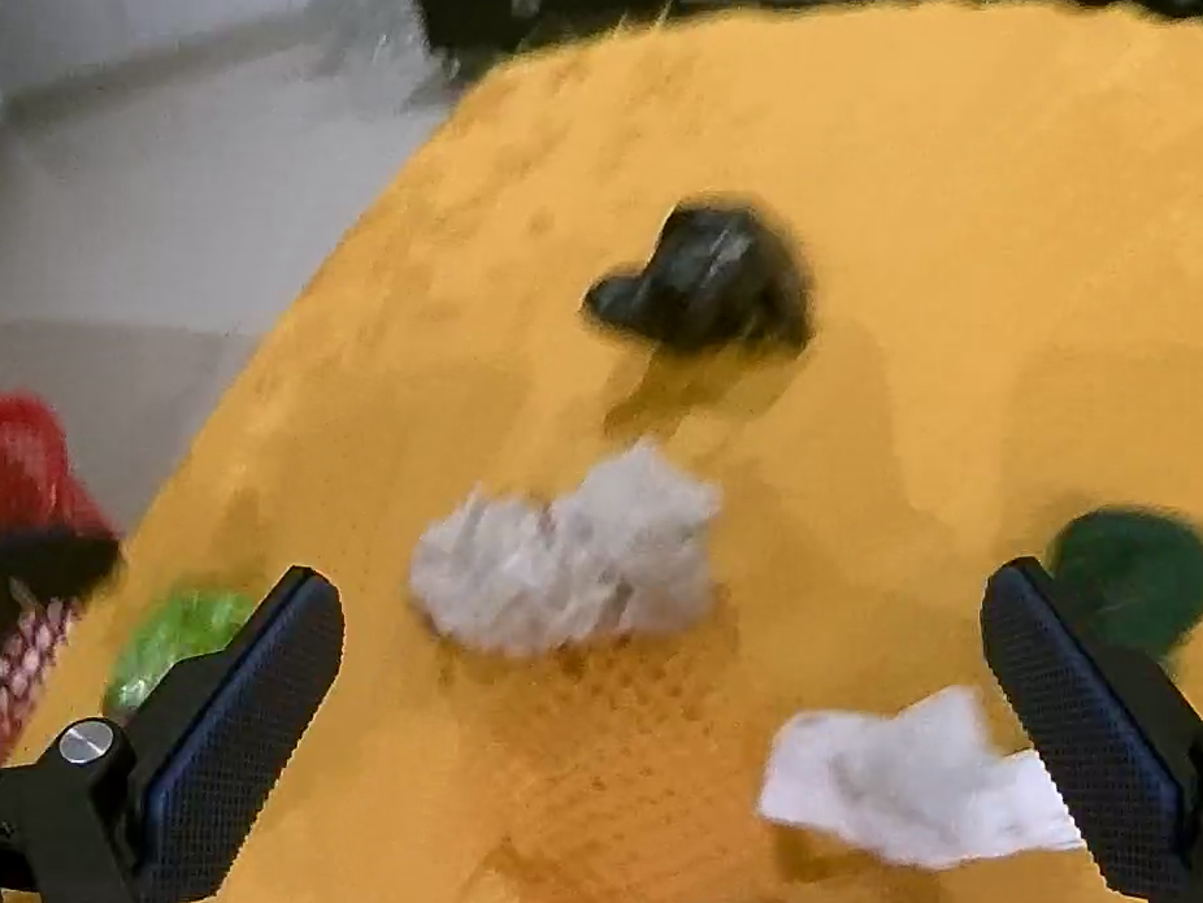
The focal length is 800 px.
[request] Reading across the image the way English is read, which one comes earlier, the white tissue or the grey crumpled paper wad at 567,560?
[reply] The grey crumpled paper wad
[request] Would the white tissue be right of centre in a horizontally flipped copy of this image?
[reply] No
[request] Scanning the image column by column from right to left, which do you reach first, the grey crumpled paper wad at 567,560 or the green wad at 1132,573?
[reply] The green wad
[request] If the image is covered over from the top downward, is the white tissue hidden before the green wad at 1132,573?
[reply] No
[request] If the screen darkens row by row starting at the bottom, which of the white tissue or the grey crumpled paper wad at 567,560 goes dark first?
[reply] The white tissue
